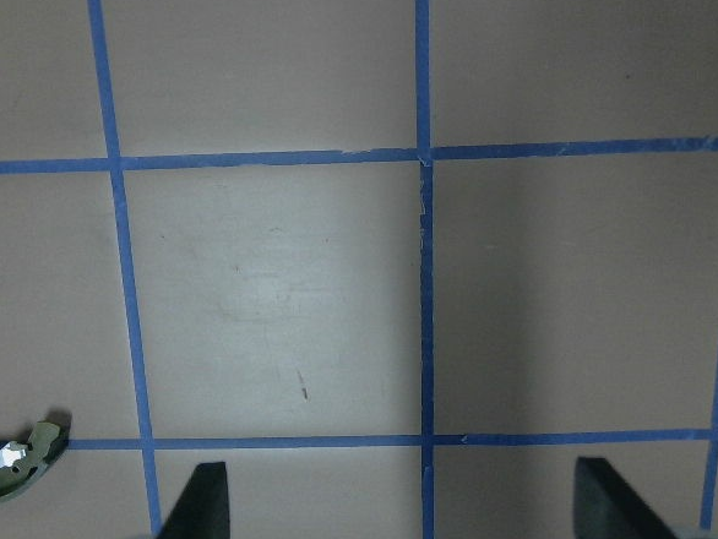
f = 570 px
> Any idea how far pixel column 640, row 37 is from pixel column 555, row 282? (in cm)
about 18.9 centimetres
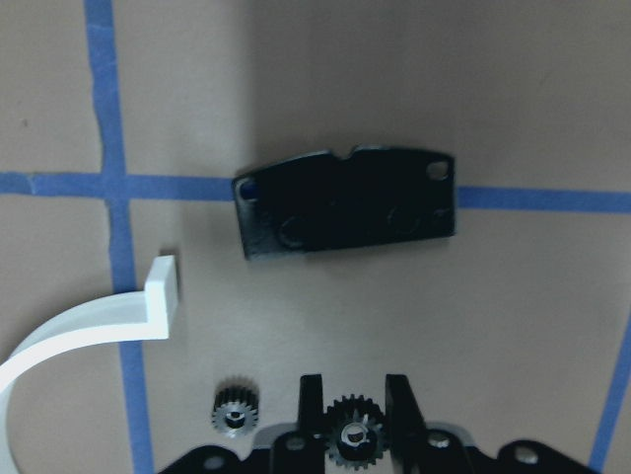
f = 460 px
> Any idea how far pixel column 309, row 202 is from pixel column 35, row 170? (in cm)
about 10.6 centimetres
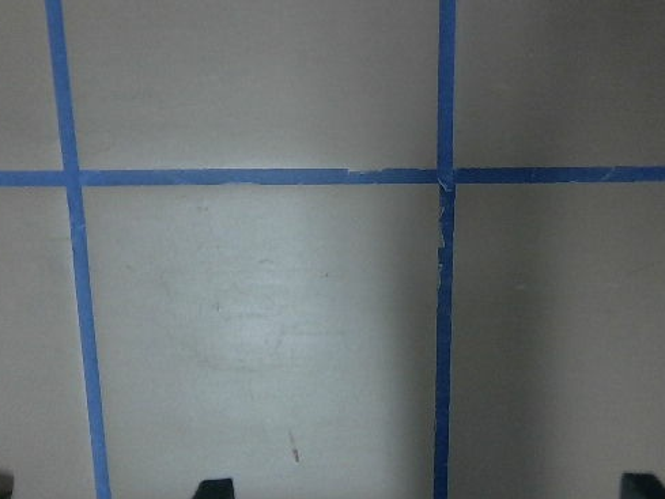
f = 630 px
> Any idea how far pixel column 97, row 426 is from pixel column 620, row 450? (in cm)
about 36.9 centimetres
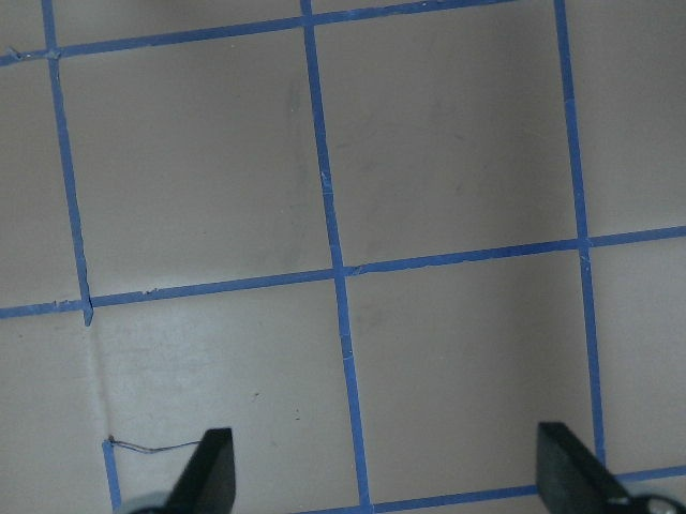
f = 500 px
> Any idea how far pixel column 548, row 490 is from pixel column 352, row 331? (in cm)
about 35.2 centimetres
